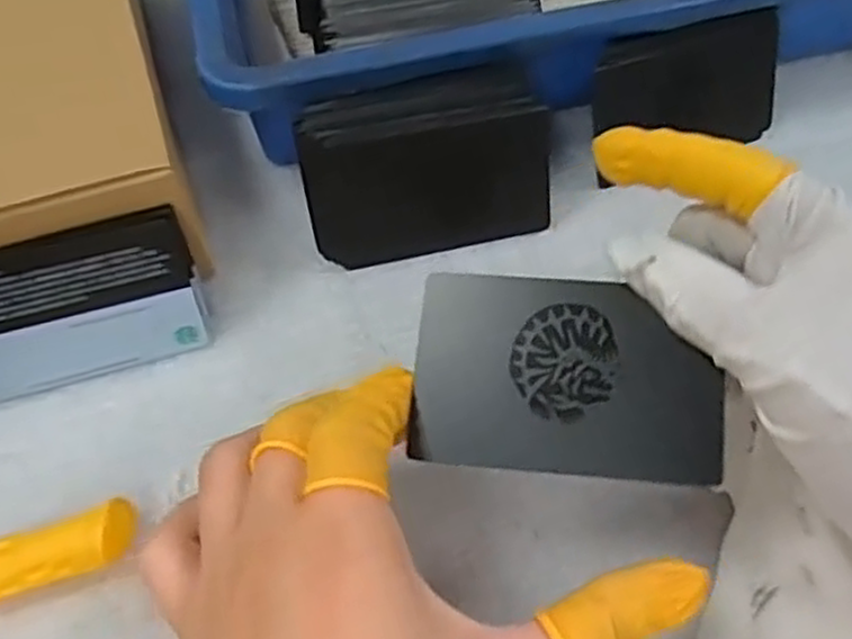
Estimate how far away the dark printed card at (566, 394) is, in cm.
23.2
